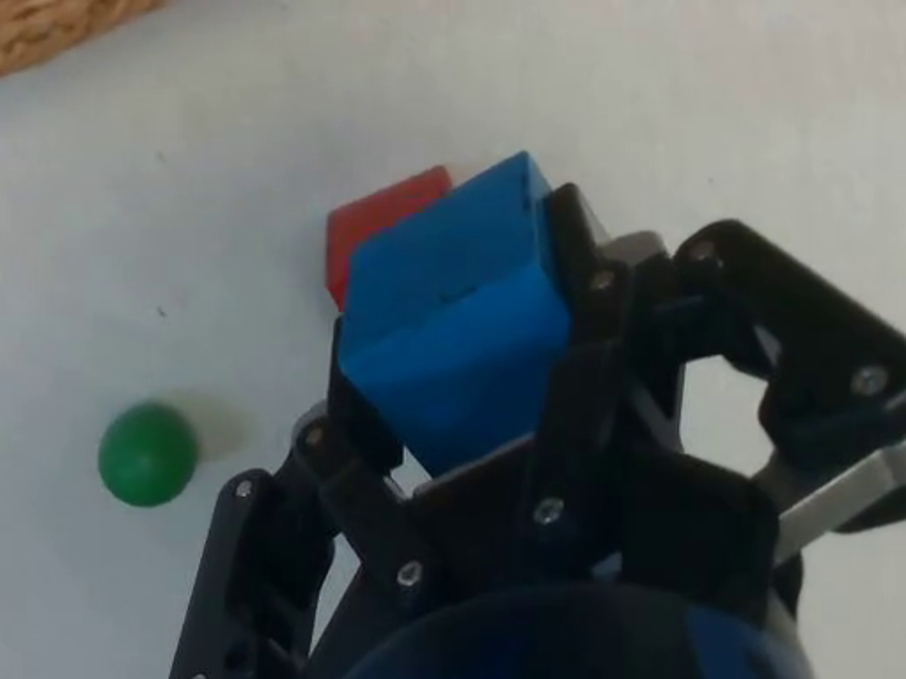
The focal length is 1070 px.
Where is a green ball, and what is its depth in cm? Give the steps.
Location: (146, 452)
Edges: (111, 492), (185, 418)
Span in pixels = sqrt((185 - 111)^2 + (492 - 418)^2) = 105 px
Actual span ≈ 4.5 cm
Depth = focal length * actual span / span in pixels = 1070 * 4.5 / 105 = 45.9 cm
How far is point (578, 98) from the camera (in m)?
0.39
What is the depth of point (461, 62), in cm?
37.9
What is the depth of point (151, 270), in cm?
43.7
